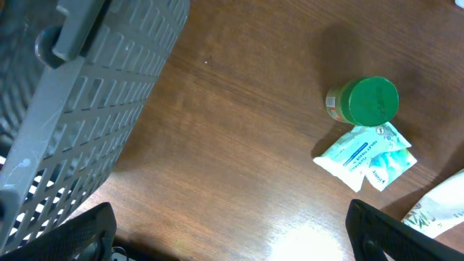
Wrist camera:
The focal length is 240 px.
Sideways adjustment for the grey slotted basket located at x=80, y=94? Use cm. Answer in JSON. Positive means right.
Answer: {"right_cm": -10.8}
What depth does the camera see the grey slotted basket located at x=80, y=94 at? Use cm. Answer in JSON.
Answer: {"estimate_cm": 16.5}
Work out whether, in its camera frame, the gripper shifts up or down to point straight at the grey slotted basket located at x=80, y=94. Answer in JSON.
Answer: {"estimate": "up"}
